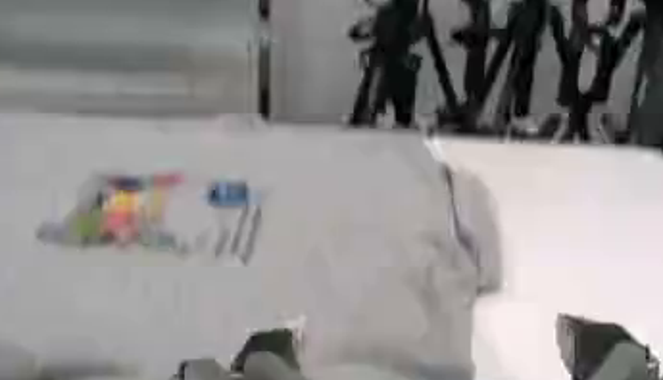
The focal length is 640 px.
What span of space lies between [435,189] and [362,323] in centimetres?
22.3

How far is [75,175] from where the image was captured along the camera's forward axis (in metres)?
0.573

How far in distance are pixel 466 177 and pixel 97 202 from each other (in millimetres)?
320

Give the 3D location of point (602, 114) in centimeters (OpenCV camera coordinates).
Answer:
(65.8, -18.5, 147.3)

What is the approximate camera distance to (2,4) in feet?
4.637

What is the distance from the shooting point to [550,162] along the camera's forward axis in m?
0.657

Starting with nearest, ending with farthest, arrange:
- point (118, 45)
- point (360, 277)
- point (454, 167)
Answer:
point (360, 277) < point (454, 167) < point (118, 45)

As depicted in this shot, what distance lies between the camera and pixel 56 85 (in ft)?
3.680

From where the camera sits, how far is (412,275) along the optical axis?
423 mm

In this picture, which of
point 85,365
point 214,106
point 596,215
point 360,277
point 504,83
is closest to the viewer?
point 85,365

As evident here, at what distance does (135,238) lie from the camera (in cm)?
46.7

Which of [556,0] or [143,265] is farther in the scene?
[556,0]

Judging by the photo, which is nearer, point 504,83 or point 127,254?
point 127,254

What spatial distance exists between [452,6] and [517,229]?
1.190 m

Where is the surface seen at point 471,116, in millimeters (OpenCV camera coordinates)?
(277, -145, 1229)

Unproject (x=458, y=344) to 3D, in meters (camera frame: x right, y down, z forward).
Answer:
(0.072, 0.087, 0.352)

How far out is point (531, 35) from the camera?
121.6 centimetres

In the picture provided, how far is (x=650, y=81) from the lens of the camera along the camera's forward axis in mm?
1195

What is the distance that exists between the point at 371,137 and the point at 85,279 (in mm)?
369

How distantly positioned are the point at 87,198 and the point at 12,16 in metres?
1.066

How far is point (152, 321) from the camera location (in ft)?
1.219

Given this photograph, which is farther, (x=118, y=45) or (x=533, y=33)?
(x=118, y=45)

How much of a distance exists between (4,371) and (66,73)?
3.155 feet
